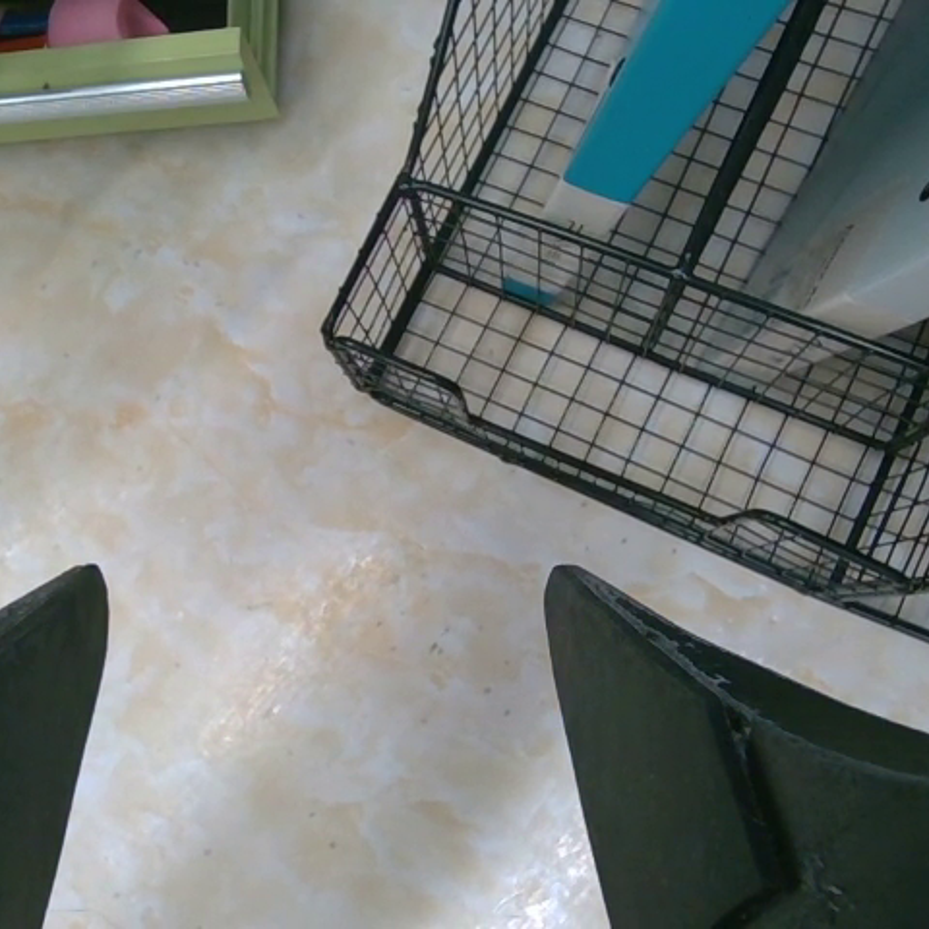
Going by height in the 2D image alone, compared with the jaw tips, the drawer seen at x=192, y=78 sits higher.
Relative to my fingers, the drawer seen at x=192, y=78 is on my left.
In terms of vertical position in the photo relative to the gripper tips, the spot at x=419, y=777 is further down.
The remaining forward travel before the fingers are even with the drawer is 22.1 cm.
